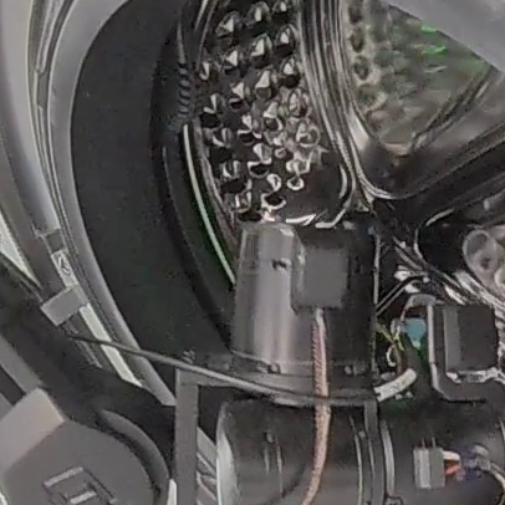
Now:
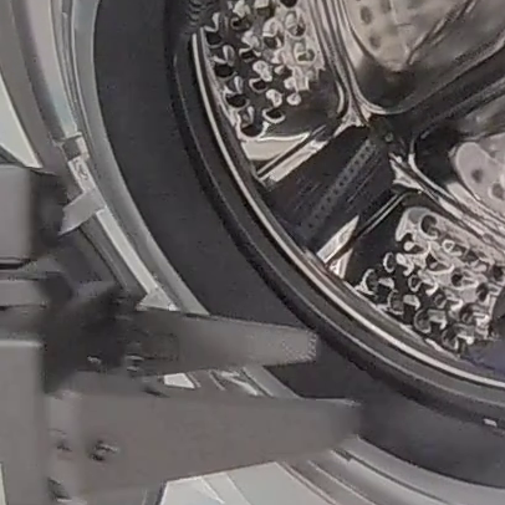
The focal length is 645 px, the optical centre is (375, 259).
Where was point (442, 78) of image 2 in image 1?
[450, 163]
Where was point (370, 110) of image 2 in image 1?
[374, 194]
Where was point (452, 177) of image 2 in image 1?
[458, 264]
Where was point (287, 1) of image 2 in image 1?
[290, 83]
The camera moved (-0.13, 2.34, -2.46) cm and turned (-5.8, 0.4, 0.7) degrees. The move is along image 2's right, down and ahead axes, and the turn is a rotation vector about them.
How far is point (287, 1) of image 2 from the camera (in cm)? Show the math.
In image 1: (290, 83)
Lens distortion: too large to triangulate
Depth: about 53.9 cm
